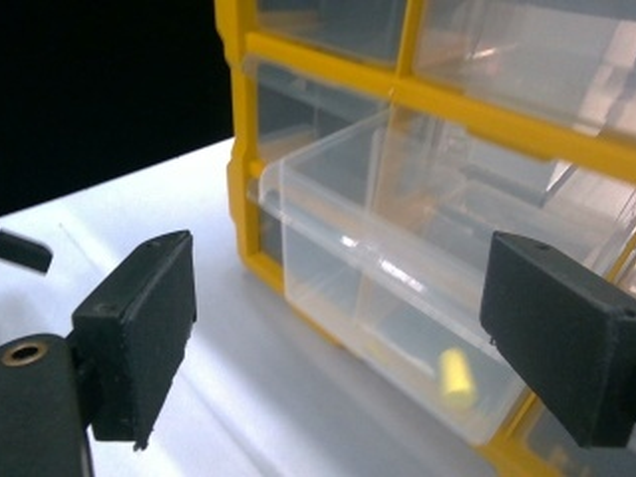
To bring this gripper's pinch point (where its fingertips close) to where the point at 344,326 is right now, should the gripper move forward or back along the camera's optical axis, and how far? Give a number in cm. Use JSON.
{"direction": "forward", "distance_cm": 9.0}

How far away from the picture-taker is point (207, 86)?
1135 millimetres

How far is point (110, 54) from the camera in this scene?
3.030 feet

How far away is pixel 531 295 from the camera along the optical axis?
0.280ft

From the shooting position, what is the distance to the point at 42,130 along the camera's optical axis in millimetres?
899

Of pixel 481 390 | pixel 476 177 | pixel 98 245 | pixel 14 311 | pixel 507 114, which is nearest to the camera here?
pixel 481 390

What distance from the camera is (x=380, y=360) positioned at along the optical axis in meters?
0.195

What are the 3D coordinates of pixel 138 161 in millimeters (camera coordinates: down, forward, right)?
(-197, 1089, -462)

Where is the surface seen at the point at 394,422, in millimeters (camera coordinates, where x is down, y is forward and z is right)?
(128, 303, 53)

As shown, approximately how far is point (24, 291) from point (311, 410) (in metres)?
0.277

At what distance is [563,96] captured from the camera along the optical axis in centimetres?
17.9

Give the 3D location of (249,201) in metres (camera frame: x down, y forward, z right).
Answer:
(-0.031, 0.360, -0.058)

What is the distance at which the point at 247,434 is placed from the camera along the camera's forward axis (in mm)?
289

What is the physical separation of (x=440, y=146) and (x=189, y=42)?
1005 mm

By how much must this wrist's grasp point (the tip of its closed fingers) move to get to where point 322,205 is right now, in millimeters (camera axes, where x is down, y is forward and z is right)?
(-19, 54, -2)

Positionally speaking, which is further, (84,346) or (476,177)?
(476,177)

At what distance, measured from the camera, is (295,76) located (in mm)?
264

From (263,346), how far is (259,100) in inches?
7.50

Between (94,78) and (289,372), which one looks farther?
(94,78)

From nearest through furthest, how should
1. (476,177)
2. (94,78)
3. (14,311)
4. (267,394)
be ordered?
(476,177) < (267,394) < (14,311) < (94,78)

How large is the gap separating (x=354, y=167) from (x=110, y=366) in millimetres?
173

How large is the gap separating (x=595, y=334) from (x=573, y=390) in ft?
0.039

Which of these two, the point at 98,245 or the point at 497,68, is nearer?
the point at 497,68

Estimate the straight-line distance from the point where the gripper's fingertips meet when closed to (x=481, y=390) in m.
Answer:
0.093

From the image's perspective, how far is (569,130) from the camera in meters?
0.178

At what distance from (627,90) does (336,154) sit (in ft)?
0.376

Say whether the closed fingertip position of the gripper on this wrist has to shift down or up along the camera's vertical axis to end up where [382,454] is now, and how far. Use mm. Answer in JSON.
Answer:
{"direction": "down", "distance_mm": 136}
